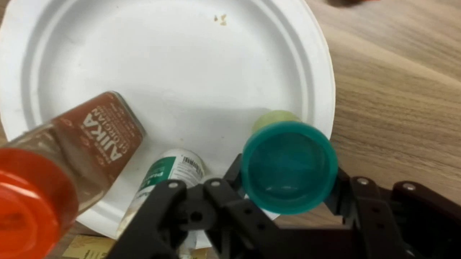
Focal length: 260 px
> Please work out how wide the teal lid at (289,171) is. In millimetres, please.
Roughly 53 mm
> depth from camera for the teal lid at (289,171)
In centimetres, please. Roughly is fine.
Roughly 15 cm
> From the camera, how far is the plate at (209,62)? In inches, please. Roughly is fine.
Roughly 7 in
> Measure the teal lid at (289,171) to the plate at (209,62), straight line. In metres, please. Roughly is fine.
Roughly 0.09 m
